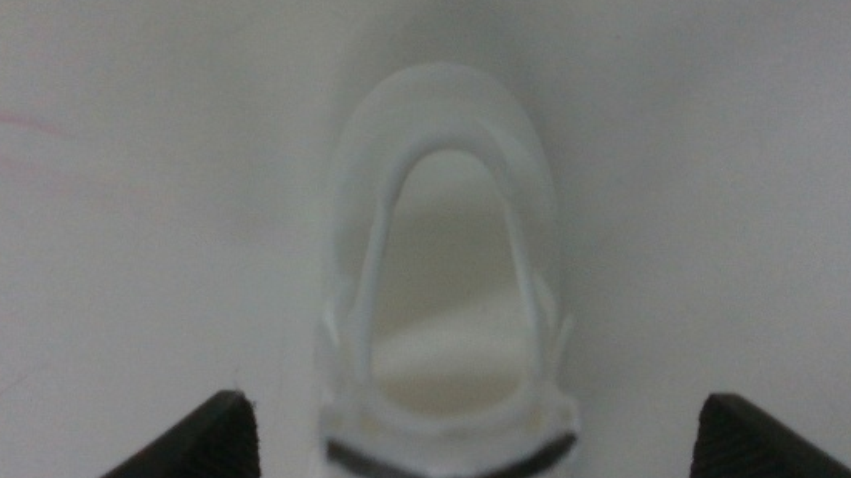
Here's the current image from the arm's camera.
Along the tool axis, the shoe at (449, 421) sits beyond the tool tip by 11 millimeters.
